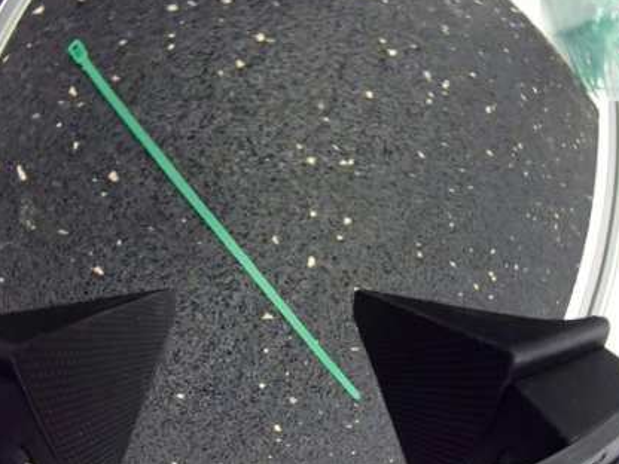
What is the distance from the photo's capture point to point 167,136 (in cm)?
16.6

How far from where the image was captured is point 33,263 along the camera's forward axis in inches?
5.80

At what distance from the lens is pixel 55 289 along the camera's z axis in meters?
0.15

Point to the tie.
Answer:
(217,228)

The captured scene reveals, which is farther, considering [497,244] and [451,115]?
[497,244]

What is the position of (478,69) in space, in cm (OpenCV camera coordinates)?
(14.4, -13.0, 23.2)

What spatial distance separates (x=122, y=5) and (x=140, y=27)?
0.073 feet

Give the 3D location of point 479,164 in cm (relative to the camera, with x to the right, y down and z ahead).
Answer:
(13.6, -5.1, 24.0)

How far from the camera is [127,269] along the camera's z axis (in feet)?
0.55

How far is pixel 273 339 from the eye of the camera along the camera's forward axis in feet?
0.66

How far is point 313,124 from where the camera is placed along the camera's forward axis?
192mm

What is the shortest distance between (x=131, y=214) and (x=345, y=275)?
0.13 m

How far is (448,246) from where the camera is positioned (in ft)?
0.78

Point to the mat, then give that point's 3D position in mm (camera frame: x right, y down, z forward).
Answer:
(432, 150), at (87, -55, 222)

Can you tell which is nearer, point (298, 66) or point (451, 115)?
point (298, 66)

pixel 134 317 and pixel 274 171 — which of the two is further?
pixel 274 171

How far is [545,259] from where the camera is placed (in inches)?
11.38

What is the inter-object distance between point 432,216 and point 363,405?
14.7 centimetres

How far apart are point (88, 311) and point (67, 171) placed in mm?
132
